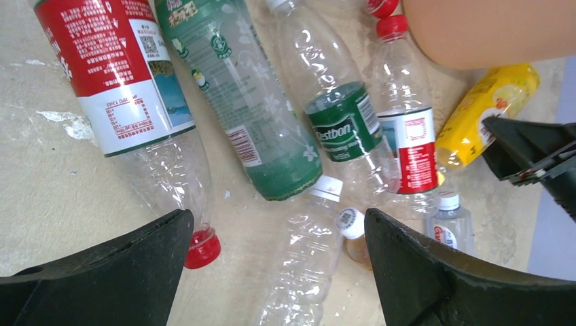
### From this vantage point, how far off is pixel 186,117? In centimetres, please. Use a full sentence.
Measured from the camera, pixel 186,117 is 20cm away.

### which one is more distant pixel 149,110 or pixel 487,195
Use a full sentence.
Depth comparison of pixel 149,110 and pixel 487,195: the farther is pixel 487,195.

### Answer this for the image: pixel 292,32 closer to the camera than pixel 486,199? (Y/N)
Y

